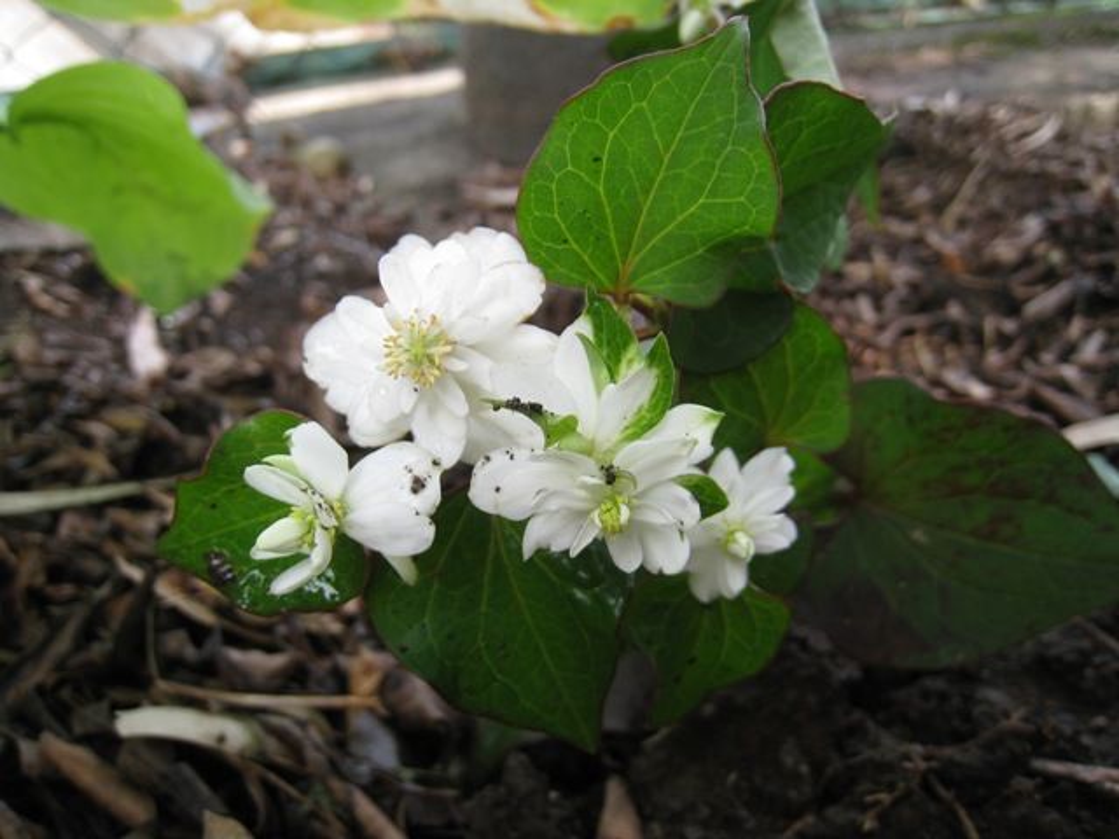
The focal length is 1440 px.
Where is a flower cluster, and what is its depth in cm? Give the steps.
Position in the image: (507, 427)
Opposite edges: (308, 374), (791, 495)
Apparent size = √((791 − 308)² + (495 − 374)²) = 498 px
Physical size ≈ 7.0 cm
Distance from the camera = focal length × physical size / apparent size = 1440 × 7.0 / 498 = 20.2 cm
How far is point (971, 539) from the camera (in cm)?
26.4
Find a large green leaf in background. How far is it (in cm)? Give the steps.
Position in the image: (654, 177)
Opposite edges: (560, 282), (745, 30)
Apparent size = √((745 − 560)² + (282 − 30)²) = 313 px
Physical size ≈ 4.7 cm
Distance from the camera = focal length × physical size / apparent size = 1440 × 4.7 / 313 = 21.6 cm
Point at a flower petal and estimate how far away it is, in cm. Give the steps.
Position in the image: (525, 479)
Opposite edges: (471, 492), (593, 464)
Apparent size = √((593 − 471)² + (492 − 464)²) = 125 px
Physical size ≈ 1.7 cm
Distance from the camera = focal length × physical size / apparent size = 1440 × 1.7 / 125 = 19.6 cm
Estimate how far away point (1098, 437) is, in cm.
32.5
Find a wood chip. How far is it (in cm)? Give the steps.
Position in the image: (97, 780)
Opposite edges: (39, 738), (151, 820)
Apparent size = √((151 − 39)² + (820 − 738)²) = 139 px
Physical size ≈ 2.5 cm
Distance from the camera = focal length × physical size / apparent size = 1440 × 2.5 / 139 = 25.9 cm
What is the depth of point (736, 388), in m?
0.25
